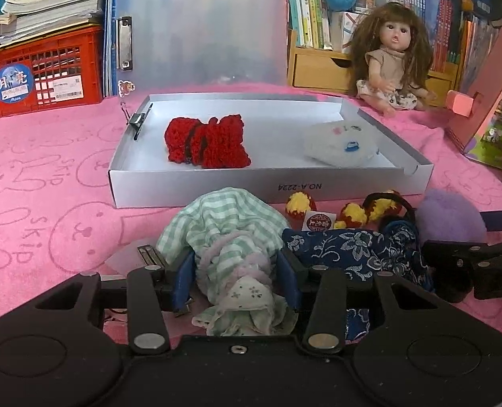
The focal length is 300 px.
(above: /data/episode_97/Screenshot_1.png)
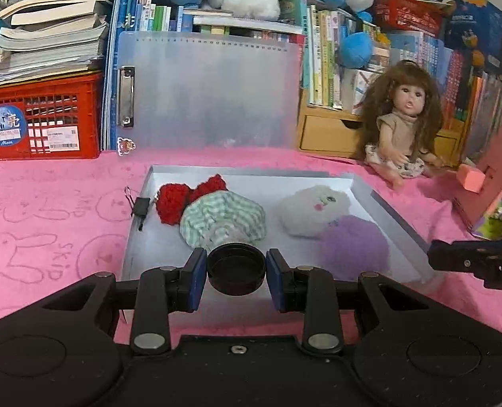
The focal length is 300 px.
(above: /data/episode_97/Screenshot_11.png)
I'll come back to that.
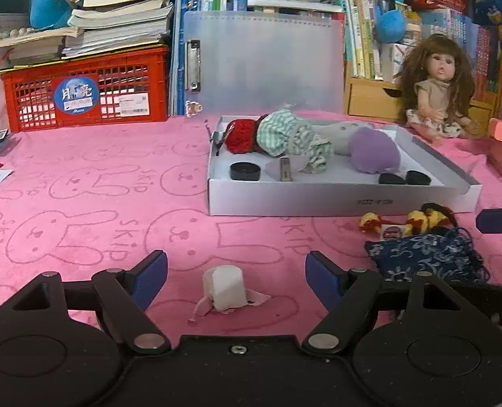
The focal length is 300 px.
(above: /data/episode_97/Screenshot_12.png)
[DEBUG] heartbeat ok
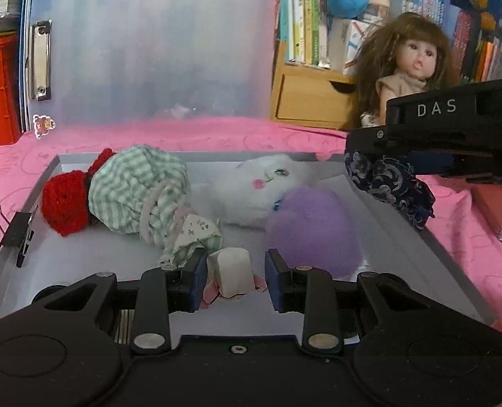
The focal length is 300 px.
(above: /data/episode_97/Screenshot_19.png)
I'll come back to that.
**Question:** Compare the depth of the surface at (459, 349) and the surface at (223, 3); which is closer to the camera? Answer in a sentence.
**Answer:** Weighing the surface at (459, 349) against the surface at (223, 3) for camera distance, the nearer is the surface at (459, 349).

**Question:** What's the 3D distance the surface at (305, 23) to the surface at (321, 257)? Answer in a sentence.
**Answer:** The real-world distance between the surface at (305, 23) and the surface at (321, 257) is approximately 16.1 inches.

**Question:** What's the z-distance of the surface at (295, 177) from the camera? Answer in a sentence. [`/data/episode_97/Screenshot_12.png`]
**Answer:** From where the picture was taken, the surface at (295, 177) is about 12.6 inches away.

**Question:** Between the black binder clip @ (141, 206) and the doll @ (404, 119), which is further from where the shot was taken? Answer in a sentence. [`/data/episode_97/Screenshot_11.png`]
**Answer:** For the doll @ (404, 119) versus the black binder clip @ (141, 206), the deeper object is the doll.

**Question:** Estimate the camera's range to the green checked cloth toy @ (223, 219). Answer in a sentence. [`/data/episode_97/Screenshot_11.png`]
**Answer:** The green checked cloth toy @ (223, 219) lies at roughly 9.8 inches from the camera.

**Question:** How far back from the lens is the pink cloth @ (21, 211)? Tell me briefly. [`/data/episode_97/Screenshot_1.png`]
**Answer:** The scene depth at the pink cloth @ (21, 211) is 7.9 inches.

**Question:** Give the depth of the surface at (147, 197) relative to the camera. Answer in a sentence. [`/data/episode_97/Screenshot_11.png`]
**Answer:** The estimated depth of the surface at (147, 197) from the camera is 12.5 inches.

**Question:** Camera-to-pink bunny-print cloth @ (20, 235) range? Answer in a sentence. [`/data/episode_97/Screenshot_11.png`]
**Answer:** The pink bunny-print cloth @ (20, 235) is at a depth of 9.8 inches.

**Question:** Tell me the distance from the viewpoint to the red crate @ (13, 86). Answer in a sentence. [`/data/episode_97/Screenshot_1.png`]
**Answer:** Looking through the camera, the red crate @ (13, 86) is about 15.4 inches away.

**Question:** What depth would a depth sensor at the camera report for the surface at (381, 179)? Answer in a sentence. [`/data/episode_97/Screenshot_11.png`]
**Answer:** From where the picture was taken, the surface at (381, 179) is about 20.1 inches away.

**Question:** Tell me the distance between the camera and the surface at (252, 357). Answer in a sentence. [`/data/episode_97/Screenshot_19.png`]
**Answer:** The surface at (252, 357) has a depth from the camera of 2.3 inches.

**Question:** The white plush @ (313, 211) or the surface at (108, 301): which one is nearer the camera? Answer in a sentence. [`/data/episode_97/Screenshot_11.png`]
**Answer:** In the comparison between the white plush @ (313, 211) and the surface at (108, 301), the closer to the camera is the surface at (108, 301).

